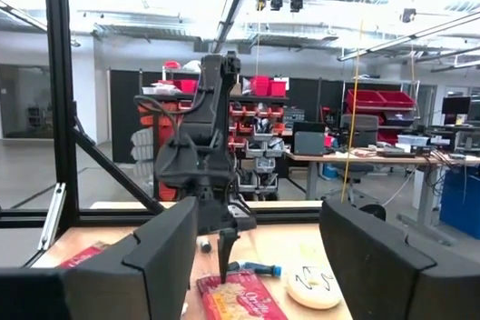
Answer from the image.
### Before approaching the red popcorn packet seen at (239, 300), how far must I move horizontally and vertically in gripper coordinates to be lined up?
You'd move 0.1 inches right and 11.2 inches down.

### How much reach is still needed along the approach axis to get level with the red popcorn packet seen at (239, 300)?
I'd say 8.9 inches.

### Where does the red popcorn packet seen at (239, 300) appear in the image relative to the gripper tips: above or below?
The red popcorn packet seen at (239, 300) appears below the gripper tips in the image.

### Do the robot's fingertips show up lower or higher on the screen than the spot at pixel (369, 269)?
The robot's fingertips are higher in the photo.

